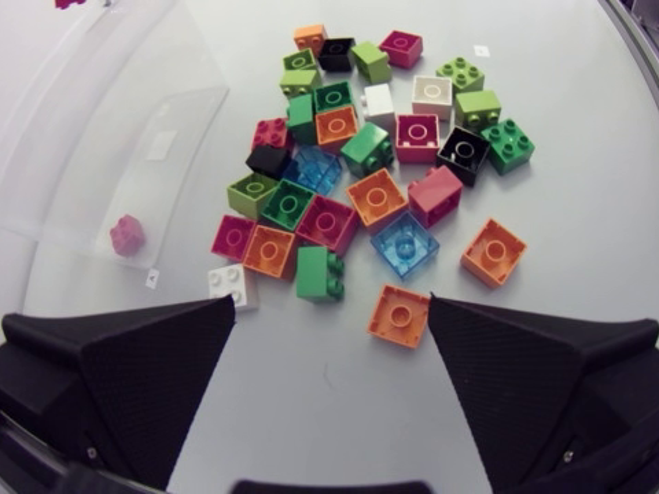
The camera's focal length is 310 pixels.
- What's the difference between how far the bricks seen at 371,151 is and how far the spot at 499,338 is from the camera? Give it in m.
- About 0.137 metres
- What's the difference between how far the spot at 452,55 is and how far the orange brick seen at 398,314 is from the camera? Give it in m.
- About 0.061 metres
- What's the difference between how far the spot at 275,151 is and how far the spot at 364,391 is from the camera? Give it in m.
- About 0.036 metres
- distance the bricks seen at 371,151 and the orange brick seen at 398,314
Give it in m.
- About 0.109 metres
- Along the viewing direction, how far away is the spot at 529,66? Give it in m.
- About 0.221 metres
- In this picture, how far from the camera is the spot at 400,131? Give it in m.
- About 0.217 metres
